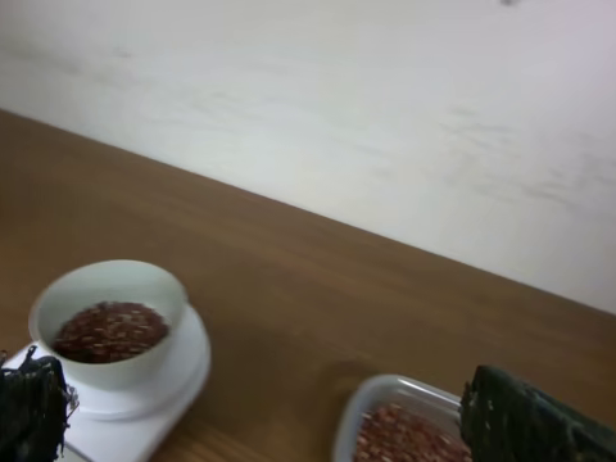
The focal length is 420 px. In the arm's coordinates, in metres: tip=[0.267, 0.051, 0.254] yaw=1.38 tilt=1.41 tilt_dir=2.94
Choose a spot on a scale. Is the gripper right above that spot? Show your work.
Scale: at (122, 421)
Where the gripper would land: below the image
Gap right in the image ≈ -0.093 m
Gap up in the image ≈ 0.128 m
Image right, in the arm's axes = (cos(yaw), sin(yaw)) = (cos(1.38), sin(1.38)) = (0.190, 0.982)
Image up, in the arm's axes = (-sin(yaw), cos(yaw)) = (-0.982, 0.190)
Move = gap right × image right + gap up × image up = -0.093 × (0.190, 0.982) + 0.128 × (-0.982, 0.190) = (-0.143, -0.067) m
New position = tip + move = (0.267, 0.051) + (-0.143, -0.067) = (0.124, -0.016) m
Distance to move = √((-0.143)² + (-0.067)²) = 0.158 m
Lined up (within 0.02 m)? 0.158 ≥ 0.02, so no
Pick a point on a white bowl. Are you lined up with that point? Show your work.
White bowl: at (116, 280)
Where the gripper would land: below the image
Gap right in the image ≈ -0.129 m
Gap up in the image ≈ 0.241 m
Image right, in the arm's axes = (cos(yaw), sin(yaw)) = (cos(1.38), sin(1.38)) = (0.190, 0.982)
Image up, in the arm's axes = (-sin(yaw), cos(yaw)) = (-0.982, 0.190)
Move = gap right × image right + gap up × image up = -0.129 × (0.190, 0.982) + 0.241 × (-0.982, 0.190) = (-0.261, -0.081) m
New position = tip + move = (0.267, 0.051) + (-0.261, -0.081) = (0.006, -0.030) m
Distance to move = √((-0.261)² + (-0.081)²) = 0.273 m
Lined up (within 0.02 m)? 0.273 ≥ 0.02, so no
